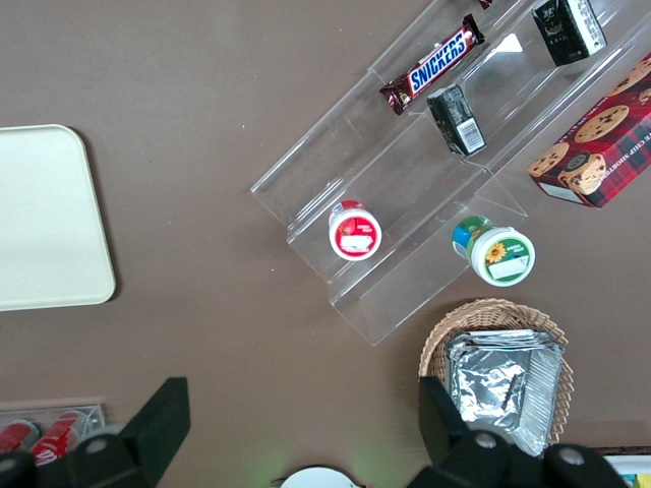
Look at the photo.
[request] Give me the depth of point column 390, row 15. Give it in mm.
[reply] 518
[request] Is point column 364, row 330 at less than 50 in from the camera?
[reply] Yes
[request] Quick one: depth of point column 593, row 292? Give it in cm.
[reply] 63.7
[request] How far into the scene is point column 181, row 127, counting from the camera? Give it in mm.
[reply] 544
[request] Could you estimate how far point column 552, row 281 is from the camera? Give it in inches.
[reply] 24.8
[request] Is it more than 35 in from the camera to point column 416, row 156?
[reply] No
